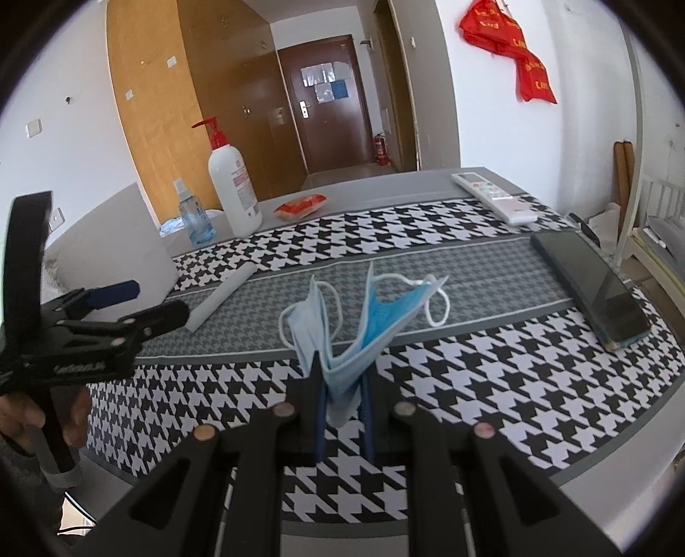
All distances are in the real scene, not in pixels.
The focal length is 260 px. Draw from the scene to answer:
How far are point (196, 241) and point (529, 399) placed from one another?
0.506 metres

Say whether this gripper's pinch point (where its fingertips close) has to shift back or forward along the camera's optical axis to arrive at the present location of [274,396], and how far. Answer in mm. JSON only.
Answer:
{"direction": "forward", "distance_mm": 38}

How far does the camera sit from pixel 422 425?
0.231ft

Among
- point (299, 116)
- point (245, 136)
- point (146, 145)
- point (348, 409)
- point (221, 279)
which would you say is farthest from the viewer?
point (299, 116)

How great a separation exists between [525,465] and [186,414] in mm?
214

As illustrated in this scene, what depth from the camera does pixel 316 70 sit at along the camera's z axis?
2.611 meters

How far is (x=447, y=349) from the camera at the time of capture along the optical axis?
16.9 cm

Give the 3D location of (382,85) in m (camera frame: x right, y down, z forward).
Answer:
(0.458, -2.384, 2.313)

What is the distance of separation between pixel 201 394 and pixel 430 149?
1827 millimetres

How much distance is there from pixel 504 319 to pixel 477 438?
0.143 metres

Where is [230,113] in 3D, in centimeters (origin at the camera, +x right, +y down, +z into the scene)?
(-74.9, -118.2, 133.0)

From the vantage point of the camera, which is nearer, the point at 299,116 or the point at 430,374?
the point at 430,374

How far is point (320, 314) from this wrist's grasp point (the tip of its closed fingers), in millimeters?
31

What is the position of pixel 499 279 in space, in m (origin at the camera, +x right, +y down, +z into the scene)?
(0.142, -0.011, 0.207)

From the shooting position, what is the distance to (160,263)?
0.298 metres

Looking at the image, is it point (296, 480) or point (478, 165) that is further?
point (478, 165)

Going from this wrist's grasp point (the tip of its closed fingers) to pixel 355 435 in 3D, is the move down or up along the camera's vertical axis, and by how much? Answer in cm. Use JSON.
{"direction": "down", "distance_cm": 4.8}

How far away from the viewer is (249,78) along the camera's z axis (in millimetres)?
1610

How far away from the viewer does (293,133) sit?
3.043m

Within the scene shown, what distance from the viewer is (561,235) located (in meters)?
0.219

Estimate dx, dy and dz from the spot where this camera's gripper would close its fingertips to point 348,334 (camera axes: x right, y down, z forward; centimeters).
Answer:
(0.3, -0.4, 6.9)

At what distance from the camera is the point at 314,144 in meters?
3.335

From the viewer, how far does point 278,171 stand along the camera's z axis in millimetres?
2294

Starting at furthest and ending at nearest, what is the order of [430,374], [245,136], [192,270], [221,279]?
[245,136] → [192,270] → [221,279] → [430,374]

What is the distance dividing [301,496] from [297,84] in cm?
400.2

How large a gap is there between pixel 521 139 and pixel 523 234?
126.4 centimetres

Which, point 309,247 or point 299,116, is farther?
point 299,116
